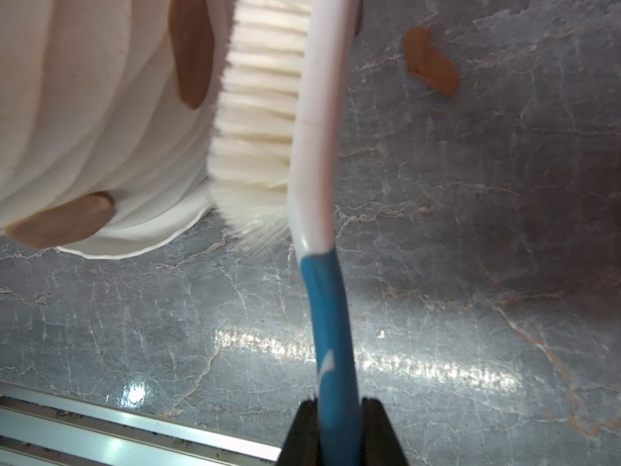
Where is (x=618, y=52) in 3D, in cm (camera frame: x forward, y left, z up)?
(16.7, -16.6, 9.1)

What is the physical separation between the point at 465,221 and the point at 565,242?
5.4 centimetres

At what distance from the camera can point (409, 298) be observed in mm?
198

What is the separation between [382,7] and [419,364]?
20.2cm

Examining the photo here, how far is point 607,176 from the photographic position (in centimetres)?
16.8

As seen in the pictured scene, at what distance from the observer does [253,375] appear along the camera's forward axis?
0.742ft

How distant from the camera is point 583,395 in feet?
0.565

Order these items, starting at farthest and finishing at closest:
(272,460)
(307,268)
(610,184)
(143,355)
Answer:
1. (143,355)
2. (272,460)
3. (610,184)
4. (307,268)

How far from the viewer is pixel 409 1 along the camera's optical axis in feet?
0.647

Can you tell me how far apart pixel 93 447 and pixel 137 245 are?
147 mm

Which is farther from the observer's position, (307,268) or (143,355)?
(143,355)

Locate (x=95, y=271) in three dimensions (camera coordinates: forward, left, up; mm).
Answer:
(261, 157, -26)

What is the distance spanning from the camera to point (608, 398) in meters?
0.169

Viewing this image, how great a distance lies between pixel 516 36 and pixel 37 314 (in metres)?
0.376

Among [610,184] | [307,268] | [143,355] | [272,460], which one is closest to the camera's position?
[307,268]

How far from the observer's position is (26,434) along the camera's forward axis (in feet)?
0.918

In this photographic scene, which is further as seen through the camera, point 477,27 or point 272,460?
point 272,460

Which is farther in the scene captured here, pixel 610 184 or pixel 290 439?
pixel 610 184

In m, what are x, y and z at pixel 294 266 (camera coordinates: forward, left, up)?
(0.218, 0.009, -0.020)

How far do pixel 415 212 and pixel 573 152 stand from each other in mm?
90

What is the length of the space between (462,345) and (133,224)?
211mm

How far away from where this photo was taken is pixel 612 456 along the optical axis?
168 mm

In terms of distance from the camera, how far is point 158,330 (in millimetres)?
246
